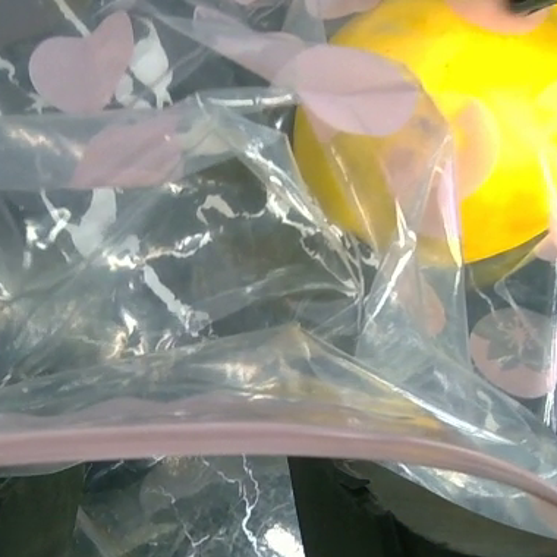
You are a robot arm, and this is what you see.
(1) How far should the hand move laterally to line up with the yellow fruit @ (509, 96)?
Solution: 3.6 inches right
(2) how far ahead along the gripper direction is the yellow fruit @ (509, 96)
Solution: approx. 3.1 inches
